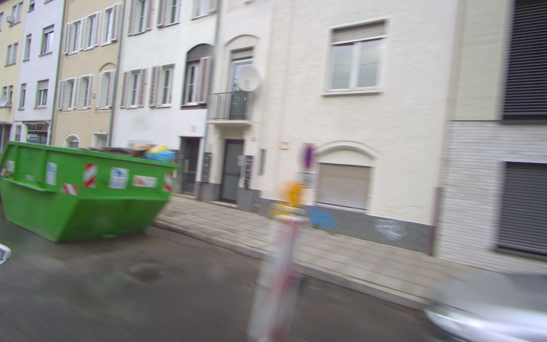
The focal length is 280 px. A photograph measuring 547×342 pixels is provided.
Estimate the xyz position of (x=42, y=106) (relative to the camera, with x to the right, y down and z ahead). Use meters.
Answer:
(-14.70, -4.41, 17.75)

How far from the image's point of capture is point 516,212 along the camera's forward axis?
5.42 metres

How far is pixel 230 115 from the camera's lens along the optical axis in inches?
398

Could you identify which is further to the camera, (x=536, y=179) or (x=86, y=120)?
(x=86, y=120)

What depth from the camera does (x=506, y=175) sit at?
5545mm

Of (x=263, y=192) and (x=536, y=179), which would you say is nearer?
(x=536, y=179)

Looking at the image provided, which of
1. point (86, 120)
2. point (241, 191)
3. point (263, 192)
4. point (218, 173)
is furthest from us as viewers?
point (86, 120)

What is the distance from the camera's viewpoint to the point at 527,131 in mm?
5298

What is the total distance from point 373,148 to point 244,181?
4132 mm

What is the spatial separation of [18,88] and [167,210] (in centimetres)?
2099

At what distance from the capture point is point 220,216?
745 cm

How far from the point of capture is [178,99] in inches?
434

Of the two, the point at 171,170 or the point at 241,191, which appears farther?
the point at 241,191

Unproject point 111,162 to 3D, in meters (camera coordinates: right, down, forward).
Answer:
(-2.62, -0.24, 4.51)

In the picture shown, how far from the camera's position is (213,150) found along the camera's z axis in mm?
9939

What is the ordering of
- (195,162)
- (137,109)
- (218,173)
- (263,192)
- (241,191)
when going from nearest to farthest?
(263,192), (241,191), (218,173), (195,162), (137,109)

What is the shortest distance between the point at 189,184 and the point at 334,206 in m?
5.98

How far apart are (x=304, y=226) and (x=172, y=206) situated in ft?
12.4

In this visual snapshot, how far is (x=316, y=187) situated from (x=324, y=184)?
22 centimetres

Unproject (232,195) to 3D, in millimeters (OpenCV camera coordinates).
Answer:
(-1499, 584, 9843)

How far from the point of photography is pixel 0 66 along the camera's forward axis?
21942 mm

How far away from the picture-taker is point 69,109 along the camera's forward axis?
15764 mm

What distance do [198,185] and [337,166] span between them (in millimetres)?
5193
